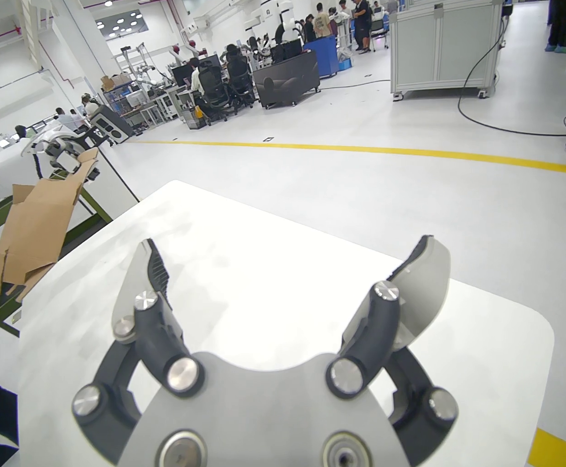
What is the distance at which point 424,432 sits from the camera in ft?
0.185

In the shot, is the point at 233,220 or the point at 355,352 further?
the point at 233,220

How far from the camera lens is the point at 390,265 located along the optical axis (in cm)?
32.4

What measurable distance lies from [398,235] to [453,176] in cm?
63.4

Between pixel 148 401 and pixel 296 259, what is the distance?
297 millimetres

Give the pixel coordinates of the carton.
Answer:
[33,231]

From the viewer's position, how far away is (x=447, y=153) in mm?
1466

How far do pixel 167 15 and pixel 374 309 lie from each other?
8.290 m

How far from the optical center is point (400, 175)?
143.6 centimetres

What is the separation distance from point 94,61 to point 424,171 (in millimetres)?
6260

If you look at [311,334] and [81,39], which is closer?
[311,334]

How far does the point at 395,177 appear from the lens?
4.711 ft

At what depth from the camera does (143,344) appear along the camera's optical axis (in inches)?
2.52

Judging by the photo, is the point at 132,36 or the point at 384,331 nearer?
the point at 384,331

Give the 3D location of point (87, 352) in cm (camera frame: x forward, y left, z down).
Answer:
(36.7, 35.4, 21.8)

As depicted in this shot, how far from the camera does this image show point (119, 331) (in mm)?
72

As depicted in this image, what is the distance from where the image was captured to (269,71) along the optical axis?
255.6 centimetres

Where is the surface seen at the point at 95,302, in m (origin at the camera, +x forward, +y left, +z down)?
(0.452, 0.412, 0.153)
